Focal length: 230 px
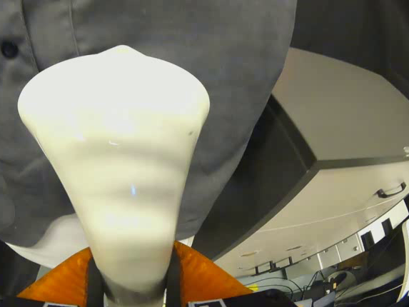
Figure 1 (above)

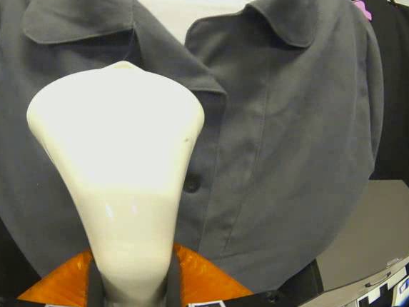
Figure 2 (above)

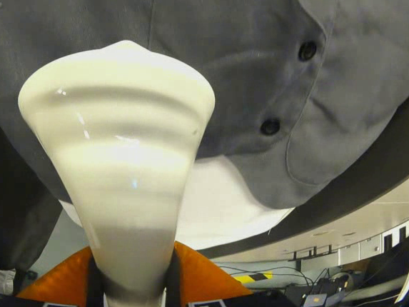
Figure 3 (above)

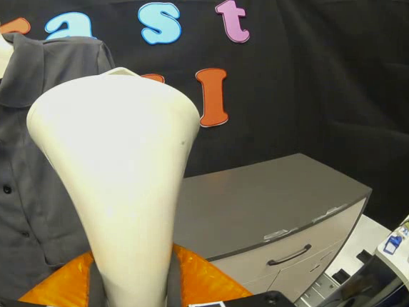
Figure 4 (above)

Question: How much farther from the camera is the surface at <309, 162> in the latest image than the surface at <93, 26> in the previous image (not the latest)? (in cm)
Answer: 61.8 cm.

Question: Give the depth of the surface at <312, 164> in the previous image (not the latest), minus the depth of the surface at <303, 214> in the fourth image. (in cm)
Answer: -27.2 cm.

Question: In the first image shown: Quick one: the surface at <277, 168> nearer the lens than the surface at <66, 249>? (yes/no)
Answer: Yes.

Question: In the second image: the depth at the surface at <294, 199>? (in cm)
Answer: 22.7 cm.

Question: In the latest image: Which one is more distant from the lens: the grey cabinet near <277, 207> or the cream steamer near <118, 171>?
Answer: The grey cabinet.

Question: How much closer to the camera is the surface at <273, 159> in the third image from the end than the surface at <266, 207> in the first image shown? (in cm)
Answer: 3.8 cm.

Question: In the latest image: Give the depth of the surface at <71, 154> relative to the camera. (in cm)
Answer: 9.9 cm.

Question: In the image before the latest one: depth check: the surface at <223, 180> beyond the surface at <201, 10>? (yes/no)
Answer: Yes.

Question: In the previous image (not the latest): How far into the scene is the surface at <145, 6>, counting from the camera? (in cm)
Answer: 9.1 cm.

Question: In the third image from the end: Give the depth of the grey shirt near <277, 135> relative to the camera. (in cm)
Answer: 20.2 cm.

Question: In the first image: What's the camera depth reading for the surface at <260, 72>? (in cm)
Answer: 18.3 cm.

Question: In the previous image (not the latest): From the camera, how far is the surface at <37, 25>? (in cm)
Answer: 8.0 cm.

